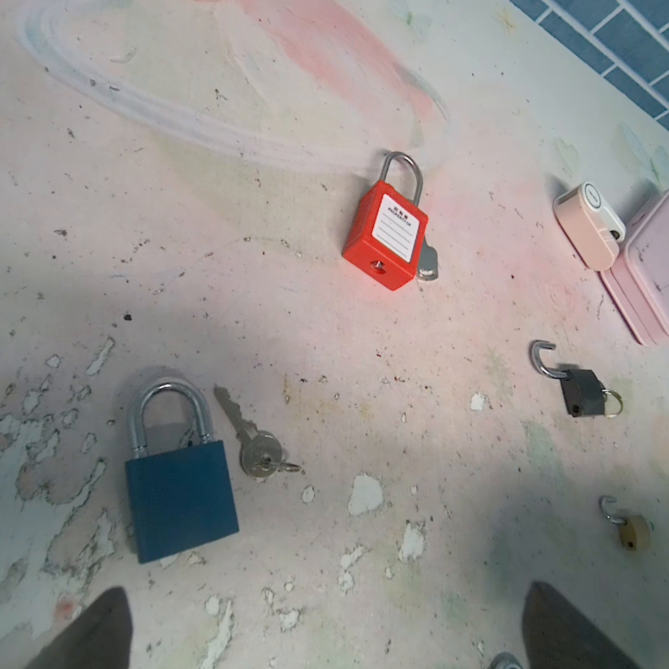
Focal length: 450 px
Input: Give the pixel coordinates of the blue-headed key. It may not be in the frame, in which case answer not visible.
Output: not visible
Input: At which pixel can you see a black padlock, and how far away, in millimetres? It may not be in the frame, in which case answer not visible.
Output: (583, 389), 321 mm
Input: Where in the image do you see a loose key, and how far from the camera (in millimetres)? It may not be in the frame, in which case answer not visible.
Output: (250, 445), 202 mm
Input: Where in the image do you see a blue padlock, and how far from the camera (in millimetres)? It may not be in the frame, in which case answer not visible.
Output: (181, 504), 170 mm
